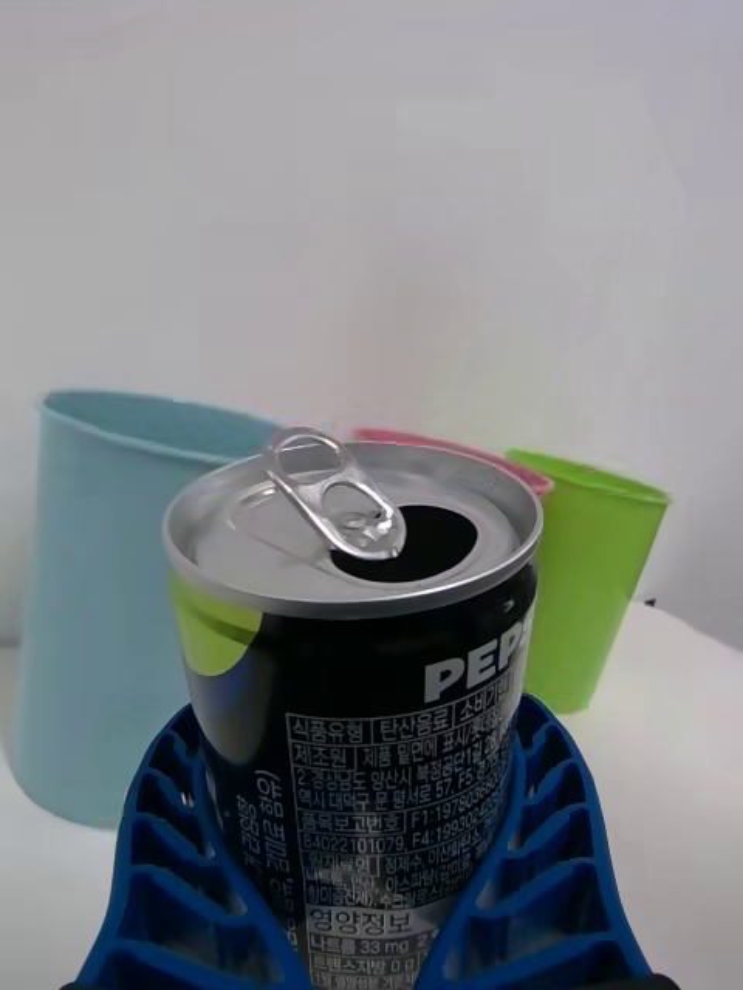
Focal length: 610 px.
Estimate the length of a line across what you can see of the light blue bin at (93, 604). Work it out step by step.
Real size ≈ 25.7 cm
Opposite edges: (34, 802), (162, 399)
Apparent size = √((162 - 34)² + (802 - 399)²) = 423 px
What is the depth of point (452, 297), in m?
0.59
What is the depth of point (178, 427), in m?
0.42
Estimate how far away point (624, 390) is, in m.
0.76
